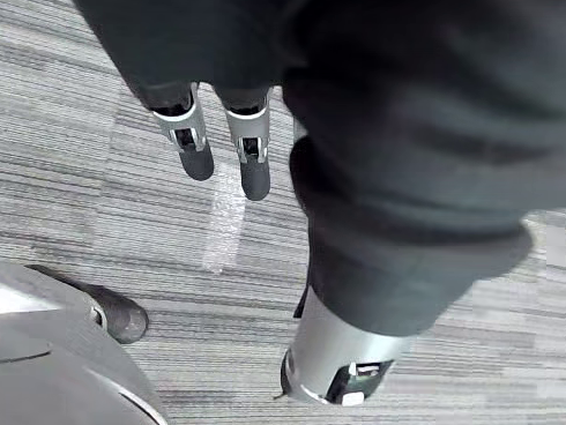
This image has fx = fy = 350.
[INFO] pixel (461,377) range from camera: 64.7 cm
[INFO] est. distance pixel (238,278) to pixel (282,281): 7.0 cm
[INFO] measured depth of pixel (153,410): 16.0 cm
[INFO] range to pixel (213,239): 53.0 cm
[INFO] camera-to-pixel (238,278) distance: 53.3 cm
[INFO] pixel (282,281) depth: 55.2 cm
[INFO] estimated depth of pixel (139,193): 50.8 cm
